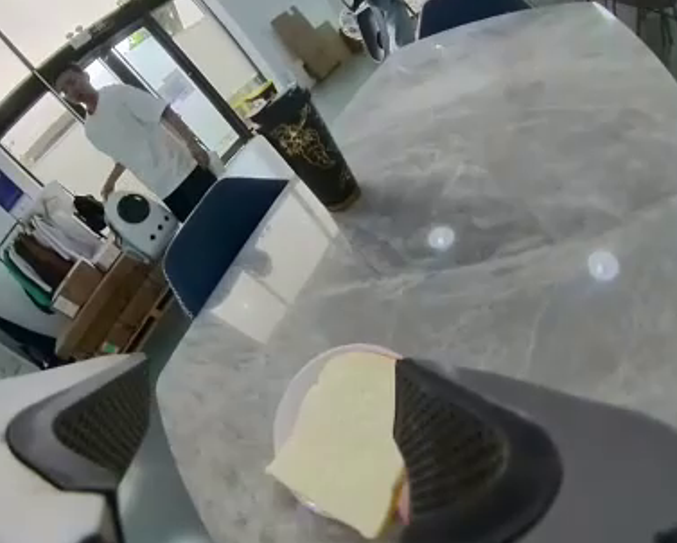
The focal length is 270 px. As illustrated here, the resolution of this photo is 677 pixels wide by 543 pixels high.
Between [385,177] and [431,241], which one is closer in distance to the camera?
[431,241]

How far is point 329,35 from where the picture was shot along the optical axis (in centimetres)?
382.7

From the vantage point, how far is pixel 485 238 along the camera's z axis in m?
0.29

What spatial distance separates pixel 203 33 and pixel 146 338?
4339 millimetres

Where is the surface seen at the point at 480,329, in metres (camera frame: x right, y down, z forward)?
(0.130, 0.054, 0.248)

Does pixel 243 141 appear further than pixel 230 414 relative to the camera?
Yes

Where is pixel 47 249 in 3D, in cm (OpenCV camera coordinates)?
(-268.8, -11.0, 162.2)

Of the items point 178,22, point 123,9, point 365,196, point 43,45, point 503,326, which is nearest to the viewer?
point 503,326

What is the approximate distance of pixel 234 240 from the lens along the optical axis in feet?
1.75

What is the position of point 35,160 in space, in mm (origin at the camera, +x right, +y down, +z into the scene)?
(-3518, -1221, 1743)

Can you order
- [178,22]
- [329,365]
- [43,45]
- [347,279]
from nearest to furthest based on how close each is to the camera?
[329,365] → [347,279] → [43,45] → [178,22]

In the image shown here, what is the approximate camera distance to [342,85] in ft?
11.00

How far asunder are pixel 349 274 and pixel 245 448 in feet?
0.80

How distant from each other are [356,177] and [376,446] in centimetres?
39.3

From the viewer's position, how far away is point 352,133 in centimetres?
55.5

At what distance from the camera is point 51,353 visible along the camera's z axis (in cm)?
181.3

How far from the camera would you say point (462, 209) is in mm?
324

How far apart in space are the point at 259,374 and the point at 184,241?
13.07 inches

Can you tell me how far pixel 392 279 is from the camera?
32.0 cm

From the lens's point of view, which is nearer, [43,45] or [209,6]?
[43,45]

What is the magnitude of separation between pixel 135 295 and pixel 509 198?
2.46m

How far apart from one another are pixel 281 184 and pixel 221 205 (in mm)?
158

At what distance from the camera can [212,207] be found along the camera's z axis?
539mm
